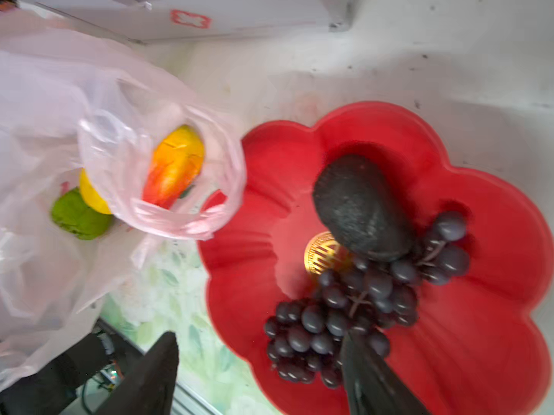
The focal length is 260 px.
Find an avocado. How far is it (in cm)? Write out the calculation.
Location: (360, 211)
Endpoints: (330, 230), (393, 194)
Apparent span = sqrt((393 - 330)**2 + (230 - 194)**2) = 73 px
Physical span ~ 4.7 cm
Depth = focal length * physical span / apparent span = 260 * 4.7 / 73 = 16.7 cm
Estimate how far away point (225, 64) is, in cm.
25.6
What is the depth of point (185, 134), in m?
0.262
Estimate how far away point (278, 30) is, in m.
0.210
